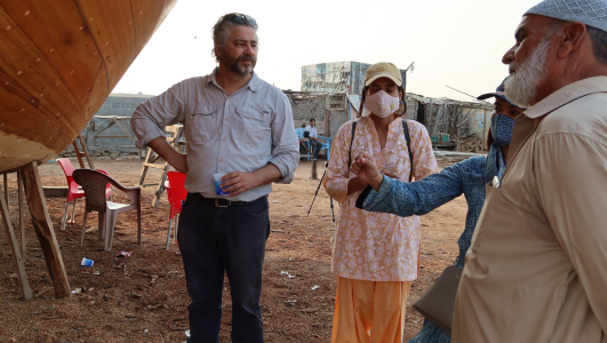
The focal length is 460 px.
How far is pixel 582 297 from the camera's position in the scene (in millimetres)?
899

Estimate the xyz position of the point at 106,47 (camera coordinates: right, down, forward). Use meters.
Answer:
(-1.09, -0.69, 2.53)

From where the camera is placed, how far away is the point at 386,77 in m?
2.43

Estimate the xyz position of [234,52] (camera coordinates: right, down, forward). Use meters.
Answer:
(-0.34, -0.60, 2.31)

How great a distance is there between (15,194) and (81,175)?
4.07 metres

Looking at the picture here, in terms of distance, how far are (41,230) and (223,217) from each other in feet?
7.05

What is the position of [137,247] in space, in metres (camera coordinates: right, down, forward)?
(-1.95, 0.89, 5.36)

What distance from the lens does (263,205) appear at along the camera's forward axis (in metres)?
2.38

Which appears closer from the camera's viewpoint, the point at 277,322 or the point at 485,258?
the point at 485,258

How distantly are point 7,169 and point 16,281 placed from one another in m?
1.26

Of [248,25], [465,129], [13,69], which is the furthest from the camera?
[465,129]

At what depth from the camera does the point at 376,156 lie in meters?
2.46

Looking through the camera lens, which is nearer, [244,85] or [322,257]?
[244,85]

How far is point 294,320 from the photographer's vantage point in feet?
11.5

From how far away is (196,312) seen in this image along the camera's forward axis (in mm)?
2311

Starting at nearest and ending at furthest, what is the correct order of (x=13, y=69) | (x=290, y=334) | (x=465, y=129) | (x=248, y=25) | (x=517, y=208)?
(x=517, y=208), (x=13, y=69), (x=248, y=25), (x=290, y=334), (x=465, y=129)

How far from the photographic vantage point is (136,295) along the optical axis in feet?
12.5

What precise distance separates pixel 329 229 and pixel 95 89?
4.51m

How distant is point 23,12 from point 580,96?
1734mm

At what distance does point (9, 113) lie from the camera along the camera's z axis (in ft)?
6.99

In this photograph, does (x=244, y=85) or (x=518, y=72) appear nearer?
(x=518, y=72)

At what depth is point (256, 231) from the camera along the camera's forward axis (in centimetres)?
230

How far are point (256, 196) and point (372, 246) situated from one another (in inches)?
25.2
